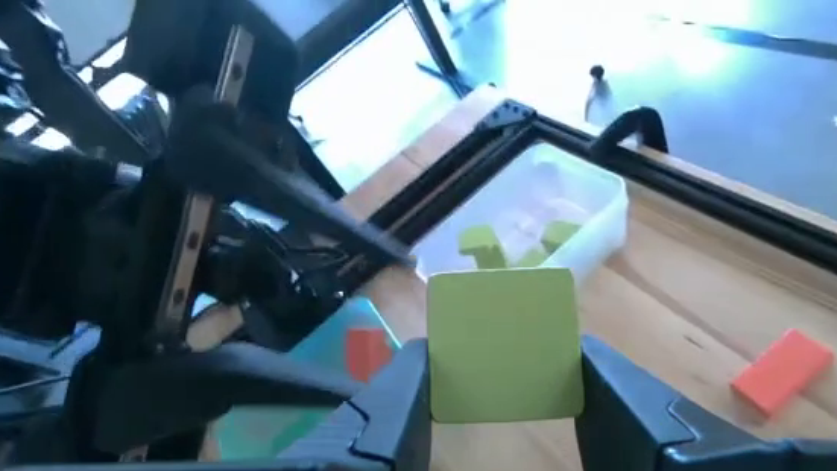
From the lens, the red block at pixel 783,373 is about 33.2 cm away.
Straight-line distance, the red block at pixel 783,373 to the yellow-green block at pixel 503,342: 32.3 cm.
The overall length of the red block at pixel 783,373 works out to 6.6 cm.
